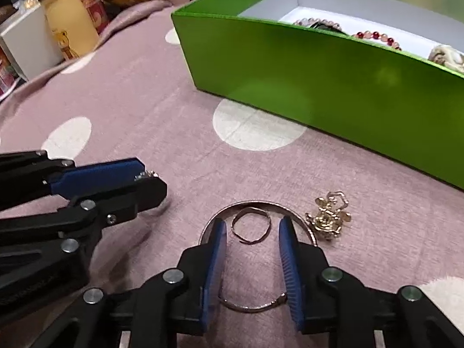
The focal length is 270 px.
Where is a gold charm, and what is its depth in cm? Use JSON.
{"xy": [328, 218], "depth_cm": 12.2}
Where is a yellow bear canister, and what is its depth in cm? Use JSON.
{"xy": [69, 23], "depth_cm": 29.5}
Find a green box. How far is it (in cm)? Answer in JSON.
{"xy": [364, 92], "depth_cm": 13.0}
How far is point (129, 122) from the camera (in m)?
0.213
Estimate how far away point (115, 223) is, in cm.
11.4
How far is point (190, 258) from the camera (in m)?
0.091
